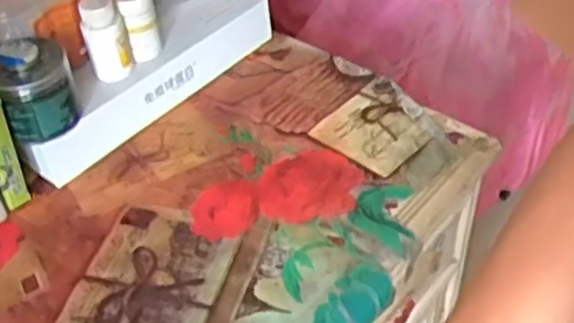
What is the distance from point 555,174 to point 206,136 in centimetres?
49.7

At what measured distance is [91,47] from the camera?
0.781 meters

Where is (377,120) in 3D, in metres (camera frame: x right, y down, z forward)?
(0.103, -0.046, 0.816)

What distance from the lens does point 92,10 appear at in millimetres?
748

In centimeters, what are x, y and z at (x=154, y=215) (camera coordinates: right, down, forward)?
(-13.4, 5.5, 72.7)

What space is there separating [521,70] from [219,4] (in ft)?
2.078

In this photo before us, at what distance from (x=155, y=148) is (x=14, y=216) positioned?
0.527ft

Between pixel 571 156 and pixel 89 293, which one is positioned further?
pixel 89 293

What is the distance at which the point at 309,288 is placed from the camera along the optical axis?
0.657 meters

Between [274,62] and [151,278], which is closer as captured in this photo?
[151,278]

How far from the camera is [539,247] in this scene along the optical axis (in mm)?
365

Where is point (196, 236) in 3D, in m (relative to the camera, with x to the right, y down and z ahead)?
(-0.089, 0.074, 0.707)

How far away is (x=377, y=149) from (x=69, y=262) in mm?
339

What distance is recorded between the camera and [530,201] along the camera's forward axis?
0.377m

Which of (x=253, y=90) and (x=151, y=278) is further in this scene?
(x=253, y=90)

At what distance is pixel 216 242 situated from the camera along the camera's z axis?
70.2cm

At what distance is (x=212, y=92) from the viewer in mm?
869

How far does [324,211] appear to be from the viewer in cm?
71.9

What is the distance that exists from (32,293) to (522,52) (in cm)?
92.7

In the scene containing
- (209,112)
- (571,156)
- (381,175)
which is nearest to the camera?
(571,156)

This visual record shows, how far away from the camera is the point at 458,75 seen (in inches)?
48.08

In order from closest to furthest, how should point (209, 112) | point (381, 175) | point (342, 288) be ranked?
point (342, 288) < point (381, 175) < point (209, 112)

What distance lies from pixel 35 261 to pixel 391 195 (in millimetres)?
356
